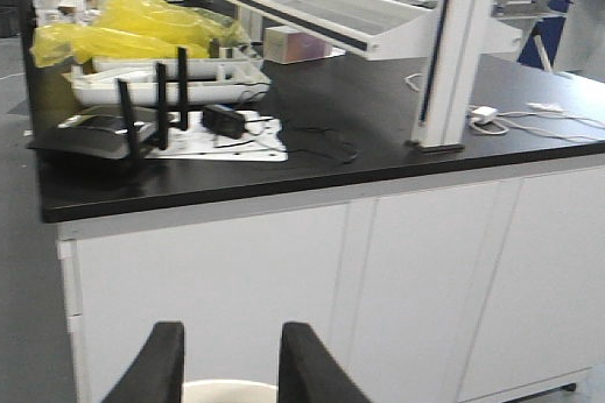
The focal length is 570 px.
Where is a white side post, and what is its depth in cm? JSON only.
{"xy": [450, 70], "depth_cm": 104.0}
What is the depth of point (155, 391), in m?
0.091
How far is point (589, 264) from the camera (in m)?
1.377
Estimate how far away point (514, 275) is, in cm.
130.7
